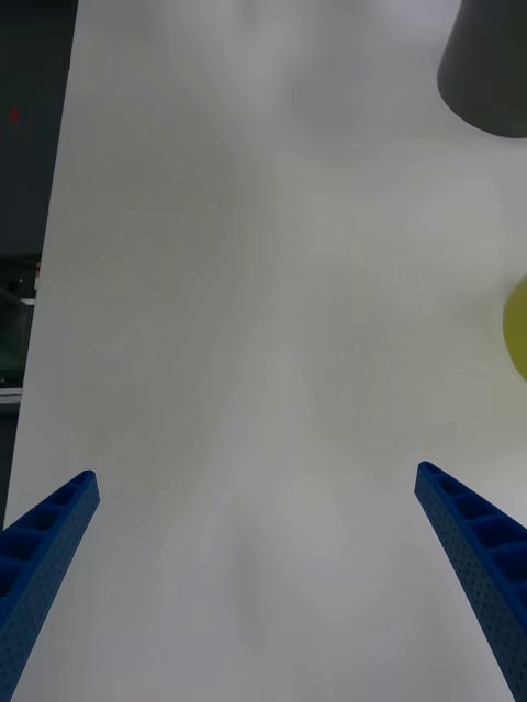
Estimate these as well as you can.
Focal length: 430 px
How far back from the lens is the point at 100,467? about 33.3 cm
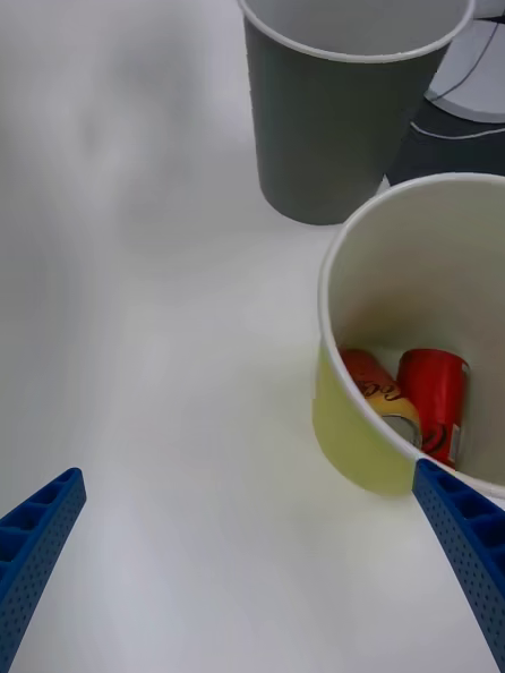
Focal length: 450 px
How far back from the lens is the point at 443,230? about 33.3 cm
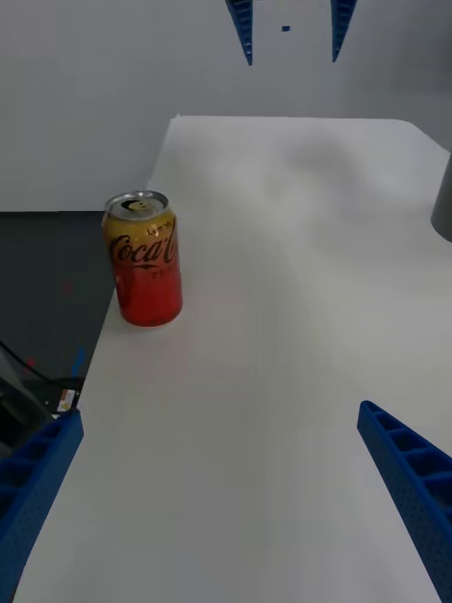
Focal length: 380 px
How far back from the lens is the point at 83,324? about 153.4 cm
